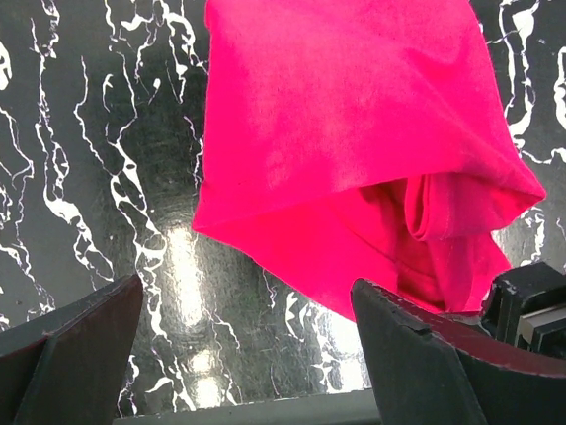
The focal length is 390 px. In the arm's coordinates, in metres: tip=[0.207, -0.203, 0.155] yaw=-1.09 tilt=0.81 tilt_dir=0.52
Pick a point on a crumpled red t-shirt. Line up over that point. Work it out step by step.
Crumpled red t-shirt: pixel (349, 129)
Going straight down, the gripper lands at: (256, 257)
Offset right in the image ≈ 0.050 m
Offset up in the image ≈ 0.075 m
Image right, in the arm's axes = (cos(yaw), sin(yaw)) = (cos(-1.09), sin(-1.09)) = (0.462, -0.887)
Image up, in the arm's axes = (-sin(yaw), cos(yaw)) = (0.887, 0.462)
Move = offset right × image right + offset up × image up = 0.050 × (0.462, -0.887) + 0.075 × (0.887, 0.462) = (0.090, -0.010) m
New position = tip + move = (0.207, -0.203) + (0.090, -0.010) = (0.297, -0.213) m
Length of the move = √(0.090² + (-0.010)²) = 0.091 m
Lined up to begin with (within 0.02 m)? 0.091 ≥ 0.02, so no
